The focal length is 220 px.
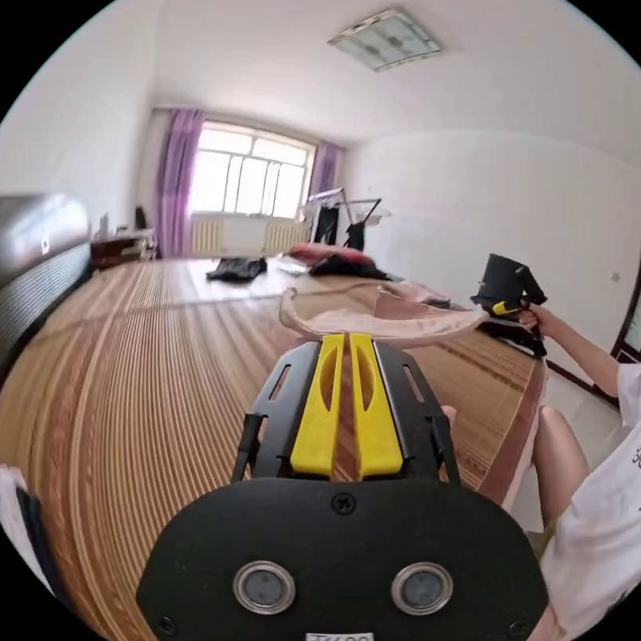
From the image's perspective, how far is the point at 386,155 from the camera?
3.913m

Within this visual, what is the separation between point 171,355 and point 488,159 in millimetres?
4573

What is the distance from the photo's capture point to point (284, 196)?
186.97 inches

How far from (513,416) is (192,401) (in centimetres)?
103.1

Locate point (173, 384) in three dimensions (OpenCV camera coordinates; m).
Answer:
(-0.428, 0.175, 0.556)

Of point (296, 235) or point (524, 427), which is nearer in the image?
point (524, 427)

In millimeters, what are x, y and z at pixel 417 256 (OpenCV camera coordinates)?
(1784, -1220, 3837)

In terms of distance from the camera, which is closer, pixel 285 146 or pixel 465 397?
pixel 465 397

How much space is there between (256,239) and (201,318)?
438.8cm

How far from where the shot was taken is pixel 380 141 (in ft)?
12.900

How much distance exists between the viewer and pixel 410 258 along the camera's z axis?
395.0 cm

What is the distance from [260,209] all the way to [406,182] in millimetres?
3130

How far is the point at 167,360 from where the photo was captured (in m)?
0.640

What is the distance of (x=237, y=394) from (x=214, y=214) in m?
4.786

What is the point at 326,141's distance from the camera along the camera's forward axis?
4.426 meters

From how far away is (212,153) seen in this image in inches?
141.44

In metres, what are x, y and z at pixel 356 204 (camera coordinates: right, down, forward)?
(0.643, -2.251, 3.982)

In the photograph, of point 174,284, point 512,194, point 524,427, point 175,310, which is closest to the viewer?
point 524,427

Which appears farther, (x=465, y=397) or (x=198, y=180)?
(x=198, y=180)

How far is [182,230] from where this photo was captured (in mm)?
3866

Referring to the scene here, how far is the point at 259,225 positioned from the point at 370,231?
8.015 ft

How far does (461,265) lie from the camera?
3209 mm

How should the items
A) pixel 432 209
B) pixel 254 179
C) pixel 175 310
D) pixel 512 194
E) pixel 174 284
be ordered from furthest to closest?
pixel 254 179
pixel 432 209
pixel 512 194
pixel 174 284
pixel 175 310
